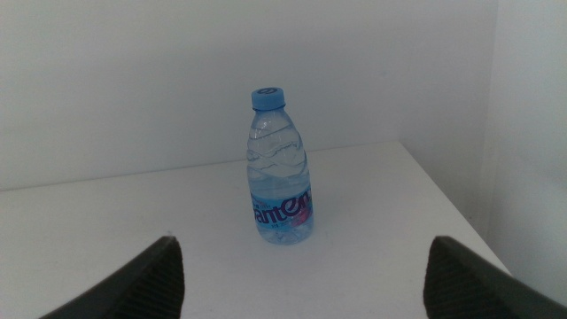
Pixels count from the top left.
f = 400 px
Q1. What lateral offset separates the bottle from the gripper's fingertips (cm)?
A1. Left by 1.2 centimeters.

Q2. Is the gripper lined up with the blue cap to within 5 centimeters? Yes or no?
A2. Yes.

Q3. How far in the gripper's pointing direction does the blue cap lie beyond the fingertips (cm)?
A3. 27.1 centimeters.

